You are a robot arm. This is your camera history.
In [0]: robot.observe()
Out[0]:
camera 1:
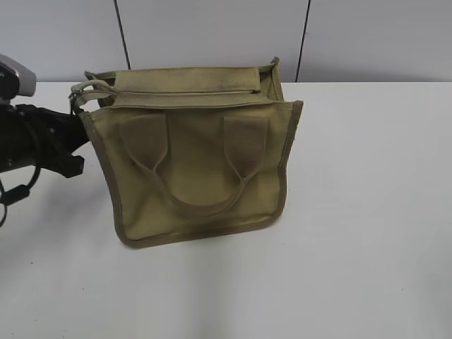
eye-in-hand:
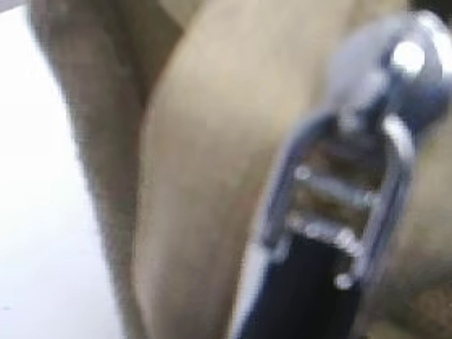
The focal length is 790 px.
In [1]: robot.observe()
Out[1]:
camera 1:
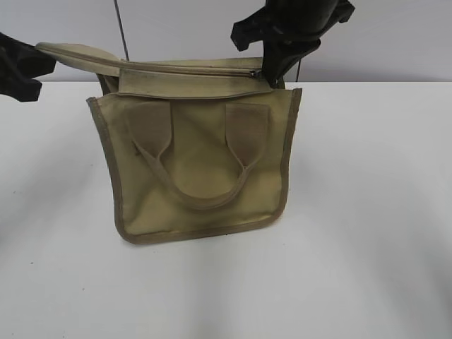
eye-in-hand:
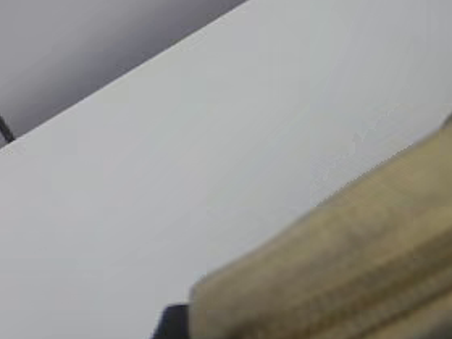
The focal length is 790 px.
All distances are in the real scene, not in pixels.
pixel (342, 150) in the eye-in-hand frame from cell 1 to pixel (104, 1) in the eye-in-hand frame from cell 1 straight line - 19 cm
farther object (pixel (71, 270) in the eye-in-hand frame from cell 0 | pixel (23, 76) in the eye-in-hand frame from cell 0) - pixel (23, 76) in the eye-in-hand frame from cell 0
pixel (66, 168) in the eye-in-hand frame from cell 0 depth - 37 cm
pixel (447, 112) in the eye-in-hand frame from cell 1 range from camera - 43 cm
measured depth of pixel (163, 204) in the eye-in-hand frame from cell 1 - 43 cm
